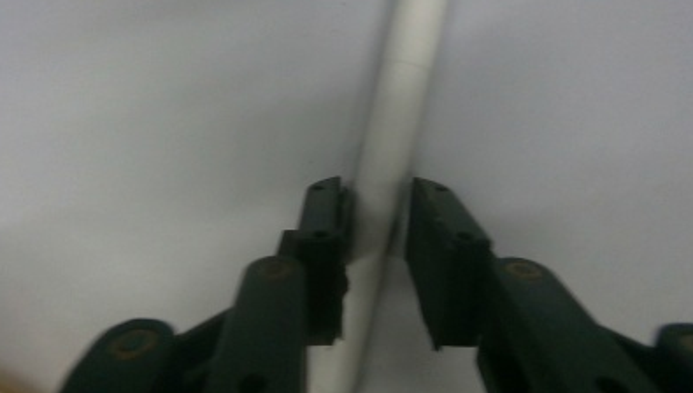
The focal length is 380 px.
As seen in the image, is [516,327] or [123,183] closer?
[516,327]

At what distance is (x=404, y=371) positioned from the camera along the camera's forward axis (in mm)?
122

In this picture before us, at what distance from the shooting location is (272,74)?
0.360 ft

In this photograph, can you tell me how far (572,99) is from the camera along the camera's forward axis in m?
0.11

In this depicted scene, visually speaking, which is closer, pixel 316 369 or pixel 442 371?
pixel 316 369

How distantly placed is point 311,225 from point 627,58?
3.84 inches

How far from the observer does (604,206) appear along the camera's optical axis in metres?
0.11

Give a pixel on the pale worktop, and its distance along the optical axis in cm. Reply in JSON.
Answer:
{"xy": [142, 113], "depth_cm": 11.4}

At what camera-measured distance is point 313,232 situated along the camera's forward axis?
74 mm

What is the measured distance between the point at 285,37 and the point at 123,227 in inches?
3.07

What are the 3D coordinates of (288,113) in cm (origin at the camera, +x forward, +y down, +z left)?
(11.1, -2.4, 1.7)

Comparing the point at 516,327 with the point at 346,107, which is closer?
the point at 516,327

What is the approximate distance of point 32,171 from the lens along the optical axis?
0.12m

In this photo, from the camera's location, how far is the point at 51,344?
12.8cm

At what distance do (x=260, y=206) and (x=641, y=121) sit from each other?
0.363 feet

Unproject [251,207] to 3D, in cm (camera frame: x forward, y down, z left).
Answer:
(11.6, 0.3, 2.9)

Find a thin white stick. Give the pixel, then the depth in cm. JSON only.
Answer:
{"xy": [393, 130], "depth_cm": 10.6}

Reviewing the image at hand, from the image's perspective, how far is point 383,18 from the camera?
0.11 m

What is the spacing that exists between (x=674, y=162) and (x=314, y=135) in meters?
0.10
